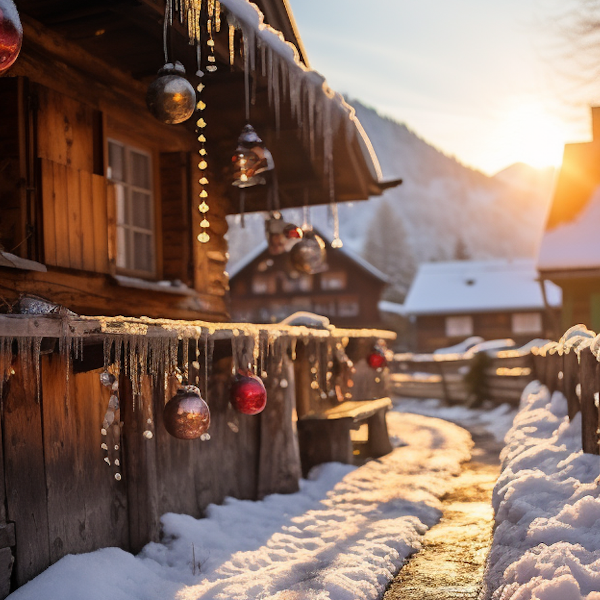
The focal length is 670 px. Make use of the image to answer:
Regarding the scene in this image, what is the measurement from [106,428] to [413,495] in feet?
12.0

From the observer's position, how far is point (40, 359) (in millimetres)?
4287

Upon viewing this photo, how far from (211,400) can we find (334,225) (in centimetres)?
203

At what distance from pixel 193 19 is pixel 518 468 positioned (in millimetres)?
4399

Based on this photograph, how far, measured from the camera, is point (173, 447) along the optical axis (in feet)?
17.6

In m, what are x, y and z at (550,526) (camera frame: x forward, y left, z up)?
(3.51, -1.39, -1.26)

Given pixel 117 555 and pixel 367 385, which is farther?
pixel 367 385

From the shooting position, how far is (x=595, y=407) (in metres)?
5.13

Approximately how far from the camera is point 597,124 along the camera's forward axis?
1927 cm

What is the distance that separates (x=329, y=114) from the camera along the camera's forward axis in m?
6.36

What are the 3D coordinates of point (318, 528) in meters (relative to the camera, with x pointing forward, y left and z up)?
(5.65, -0.16, -1.98)

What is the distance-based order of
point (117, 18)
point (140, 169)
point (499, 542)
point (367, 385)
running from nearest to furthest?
point (499, 542) < point (117, 18) < point (140, 169) < point (367, 385)

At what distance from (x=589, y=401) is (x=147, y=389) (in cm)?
347

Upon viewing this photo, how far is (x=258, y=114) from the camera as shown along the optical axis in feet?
23.2

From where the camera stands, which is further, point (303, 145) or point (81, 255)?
point (303, 145)

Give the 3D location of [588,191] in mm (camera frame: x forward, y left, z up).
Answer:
(18536, -8071, 3018)

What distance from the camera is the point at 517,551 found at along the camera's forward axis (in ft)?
11.8

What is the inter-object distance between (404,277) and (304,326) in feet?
182

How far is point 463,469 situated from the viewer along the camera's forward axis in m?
8.56

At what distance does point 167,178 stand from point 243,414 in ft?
8.16

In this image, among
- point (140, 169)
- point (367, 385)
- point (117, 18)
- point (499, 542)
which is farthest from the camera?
point (367, 385)

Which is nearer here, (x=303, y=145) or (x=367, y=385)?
(x=303, y=145)

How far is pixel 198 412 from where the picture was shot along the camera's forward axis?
4.41 metres
